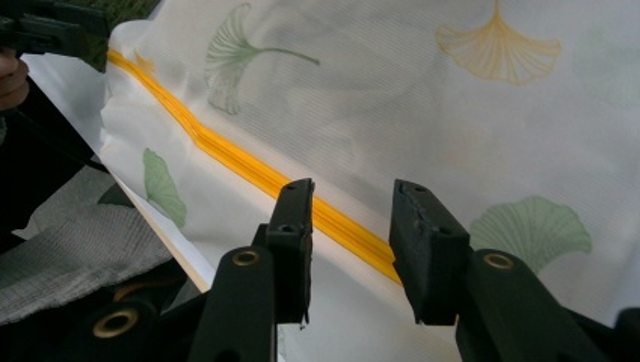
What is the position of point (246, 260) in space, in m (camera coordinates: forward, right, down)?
(0.072, -0.016, 0.017)

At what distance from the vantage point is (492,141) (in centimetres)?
17.1

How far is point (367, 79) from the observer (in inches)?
8.15

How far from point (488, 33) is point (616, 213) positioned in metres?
0.119

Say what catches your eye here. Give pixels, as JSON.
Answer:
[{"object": "zipper", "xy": [227, 154]}]

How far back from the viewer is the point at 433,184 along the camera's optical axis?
6.94 inches

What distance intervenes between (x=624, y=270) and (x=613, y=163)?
4.7 centimetres

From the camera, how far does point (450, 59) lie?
0.199 m

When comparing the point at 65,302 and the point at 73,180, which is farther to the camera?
the point at 73,180

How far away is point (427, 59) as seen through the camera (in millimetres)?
204

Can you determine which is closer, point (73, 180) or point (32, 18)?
point (32, 18)

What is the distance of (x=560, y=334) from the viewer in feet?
0.162

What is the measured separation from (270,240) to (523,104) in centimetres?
16.1

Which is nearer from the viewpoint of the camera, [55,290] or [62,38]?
[62,38]

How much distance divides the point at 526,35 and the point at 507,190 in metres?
0.094

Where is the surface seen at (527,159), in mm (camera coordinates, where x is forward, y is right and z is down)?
(161, 103, -11)

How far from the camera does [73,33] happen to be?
0.236 metres

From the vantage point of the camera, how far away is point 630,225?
136 mm
